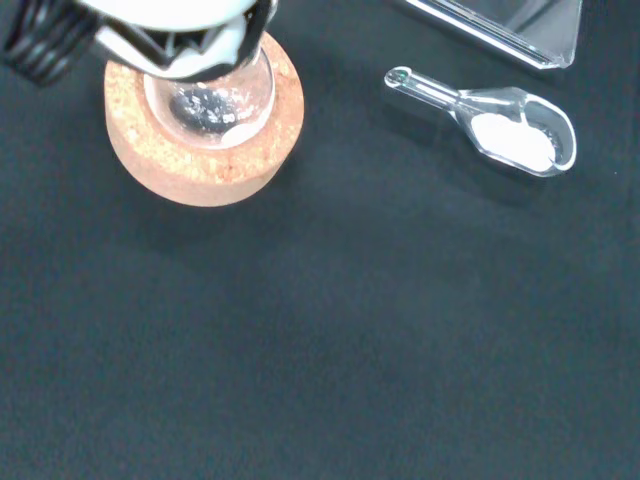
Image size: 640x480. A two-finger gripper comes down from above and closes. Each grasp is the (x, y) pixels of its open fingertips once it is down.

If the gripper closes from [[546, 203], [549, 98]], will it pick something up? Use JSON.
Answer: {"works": true}

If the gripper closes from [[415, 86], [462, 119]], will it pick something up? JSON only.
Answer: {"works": false, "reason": "too_narrow"}

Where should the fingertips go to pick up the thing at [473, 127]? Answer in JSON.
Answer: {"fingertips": [[436, 129], [441, 77]]}

